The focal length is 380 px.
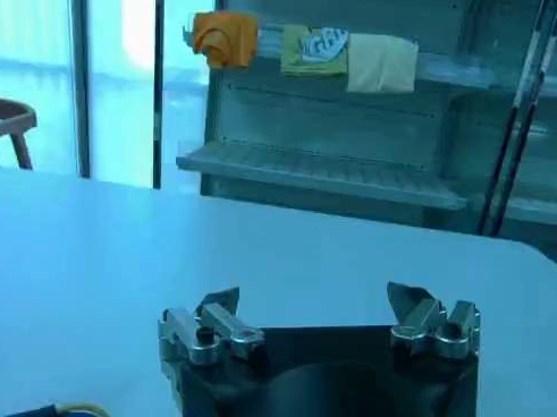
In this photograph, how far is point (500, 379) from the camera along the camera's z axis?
0.274 metres

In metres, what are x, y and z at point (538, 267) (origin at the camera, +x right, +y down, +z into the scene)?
(0.363, 0.083, 0.493)

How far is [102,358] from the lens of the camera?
0.264 meters

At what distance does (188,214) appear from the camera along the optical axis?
0.550 metres

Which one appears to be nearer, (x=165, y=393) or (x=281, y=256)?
(x=165, y=393)

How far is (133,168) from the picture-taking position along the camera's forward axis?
192.1cm

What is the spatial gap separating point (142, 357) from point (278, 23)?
1419mm

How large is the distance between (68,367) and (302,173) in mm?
969

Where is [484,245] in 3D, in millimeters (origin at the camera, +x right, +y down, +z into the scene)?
(321, 57, 558)

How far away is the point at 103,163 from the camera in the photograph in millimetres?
1945

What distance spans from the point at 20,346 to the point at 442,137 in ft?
4.753

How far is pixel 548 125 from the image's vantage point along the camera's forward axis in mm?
1340

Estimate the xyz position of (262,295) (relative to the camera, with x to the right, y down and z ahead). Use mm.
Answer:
(-15, 84, 363)

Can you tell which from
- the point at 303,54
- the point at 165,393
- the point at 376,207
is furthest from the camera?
the point at 376,207

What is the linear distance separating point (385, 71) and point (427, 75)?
123 mm

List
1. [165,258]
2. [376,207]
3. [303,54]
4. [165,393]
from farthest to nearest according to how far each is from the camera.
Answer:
[376,207] > [303,54] > [165,258] > [165,393]

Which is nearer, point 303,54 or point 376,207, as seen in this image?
point 303,54

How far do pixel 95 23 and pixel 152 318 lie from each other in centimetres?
186.1

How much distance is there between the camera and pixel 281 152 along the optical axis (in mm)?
1430

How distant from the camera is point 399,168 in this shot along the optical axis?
1411 millimetres

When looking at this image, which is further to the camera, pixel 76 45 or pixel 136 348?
pixel 76 45

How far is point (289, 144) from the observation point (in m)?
1.514

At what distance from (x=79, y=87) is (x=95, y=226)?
165.4 centimetres
